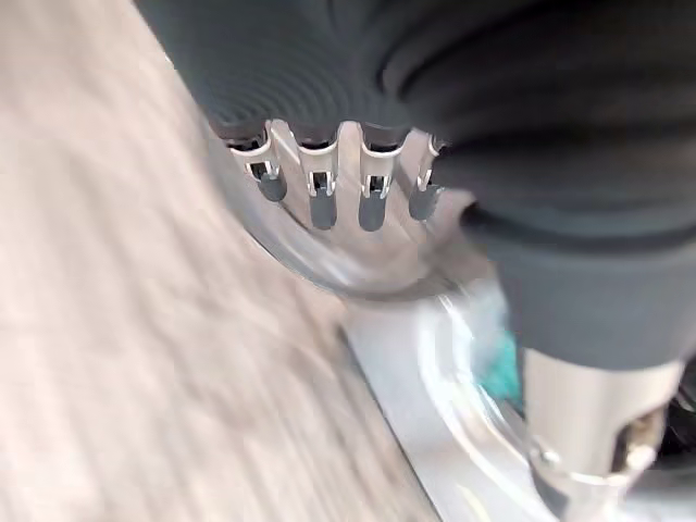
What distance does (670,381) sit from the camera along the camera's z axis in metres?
0.07

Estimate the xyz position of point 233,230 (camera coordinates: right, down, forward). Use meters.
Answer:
(-0.243, -0.100, 0.679)

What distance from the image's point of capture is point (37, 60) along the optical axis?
2.023ft

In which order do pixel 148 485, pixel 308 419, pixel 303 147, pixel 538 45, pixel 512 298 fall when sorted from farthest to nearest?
pixel 308 419 > pixel 148 485 > pixel 303 147 > pixel 512 298 > pixel 538 45

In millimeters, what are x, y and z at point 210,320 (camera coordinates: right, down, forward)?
(-249, 69, 587)

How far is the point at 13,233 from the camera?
1.644 feet

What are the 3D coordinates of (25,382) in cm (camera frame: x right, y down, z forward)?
(-43.1, 13.4, 44.3)

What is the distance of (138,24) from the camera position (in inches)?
29.80

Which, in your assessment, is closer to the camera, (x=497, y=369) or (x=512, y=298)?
(x=512, y=298)

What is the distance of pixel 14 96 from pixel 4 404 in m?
0.51

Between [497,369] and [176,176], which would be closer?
[497,369]

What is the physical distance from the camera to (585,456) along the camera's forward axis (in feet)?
0.45

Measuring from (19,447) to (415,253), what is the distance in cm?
54.3

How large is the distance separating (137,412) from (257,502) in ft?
0.72

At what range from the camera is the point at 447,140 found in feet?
0.20

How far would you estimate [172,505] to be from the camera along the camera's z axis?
465 millimetres

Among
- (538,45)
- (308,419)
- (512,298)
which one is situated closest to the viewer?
(538,45)

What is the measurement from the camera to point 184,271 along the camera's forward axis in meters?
0.60

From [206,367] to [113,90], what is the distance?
57.7cm

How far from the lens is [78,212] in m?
0.56

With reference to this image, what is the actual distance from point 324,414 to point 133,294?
0.38 m

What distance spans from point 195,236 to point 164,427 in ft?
1.08
